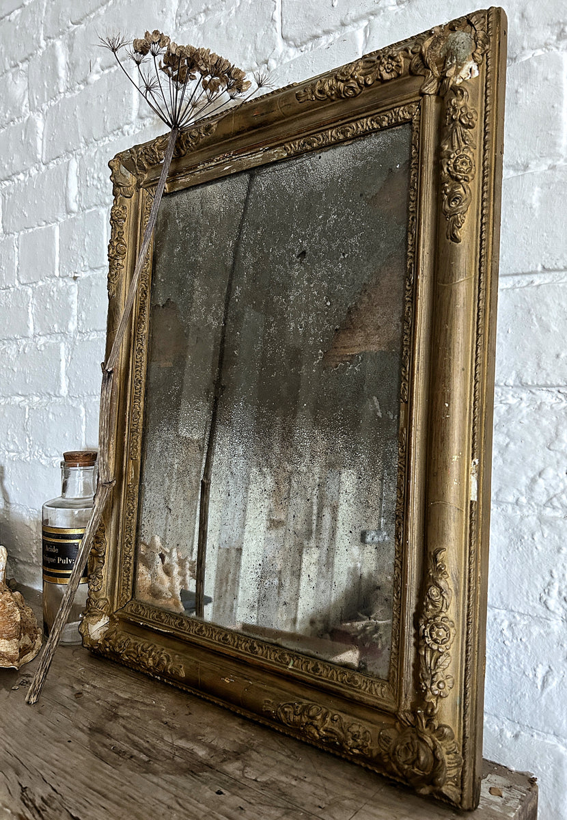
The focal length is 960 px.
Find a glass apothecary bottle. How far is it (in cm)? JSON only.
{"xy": [66, 538], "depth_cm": 91.0}
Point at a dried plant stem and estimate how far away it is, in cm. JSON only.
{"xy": [103, 439], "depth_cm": 88.2}
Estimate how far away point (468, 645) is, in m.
0.676
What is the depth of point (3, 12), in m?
1.216
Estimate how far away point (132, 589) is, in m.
0.878
